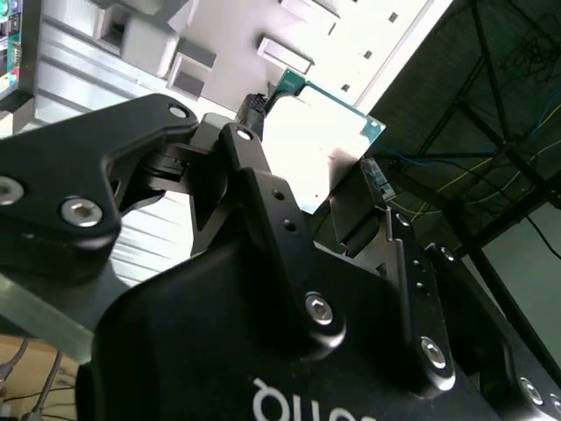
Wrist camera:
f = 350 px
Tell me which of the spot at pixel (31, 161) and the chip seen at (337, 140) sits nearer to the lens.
The spot at pixel (31, 161).

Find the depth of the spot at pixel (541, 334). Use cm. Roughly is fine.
108 cm.

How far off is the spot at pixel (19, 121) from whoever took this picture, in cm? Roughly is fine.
35 cm.

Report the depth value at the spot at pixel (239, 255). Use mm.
80 mm.

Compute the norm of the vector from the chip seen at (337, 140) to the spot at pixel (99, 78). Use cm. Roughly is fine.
33 cm.

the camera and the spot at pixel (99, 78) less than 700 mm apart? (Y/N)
Y.

